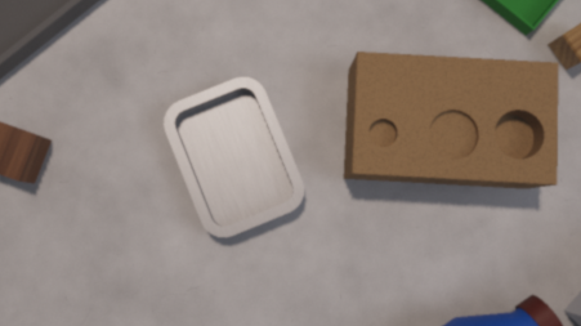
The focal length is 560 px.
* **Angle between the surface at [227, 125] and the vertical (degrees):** 90°
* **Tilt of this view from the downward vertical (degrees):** 6°
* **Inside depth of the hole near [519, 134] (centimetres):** 1.5 cm
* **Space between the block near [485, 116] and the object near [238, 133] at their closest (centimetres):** 3.1 cm
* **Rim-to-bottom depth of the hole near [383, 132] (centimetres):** 0.6 cm
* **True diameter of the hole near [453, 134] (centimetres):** 3.3 cm
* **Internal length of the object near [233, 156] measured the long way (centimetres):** 8.7 cm
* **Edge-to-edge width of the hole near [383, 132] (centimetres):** 1.9 cm
